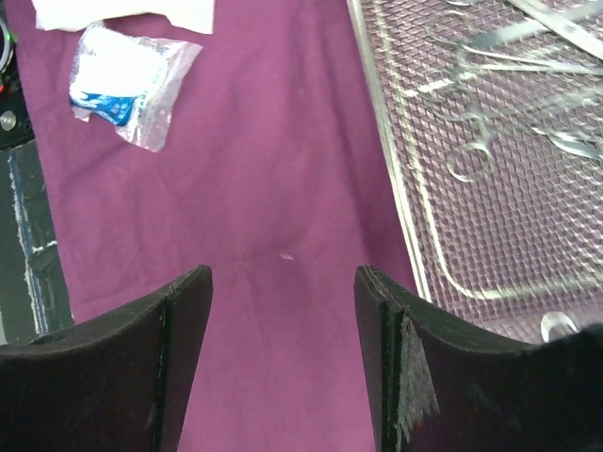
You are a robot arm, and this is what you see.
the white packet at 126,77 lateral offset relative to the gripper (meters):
0.135 left
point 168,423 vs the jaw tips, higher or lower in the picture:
lower
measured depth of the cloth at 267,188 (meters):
0.305
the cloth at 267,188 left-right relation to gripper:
left
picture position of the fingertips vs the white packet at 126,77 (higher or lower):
lower
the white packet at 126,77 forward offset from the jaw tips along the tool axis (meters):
0.213
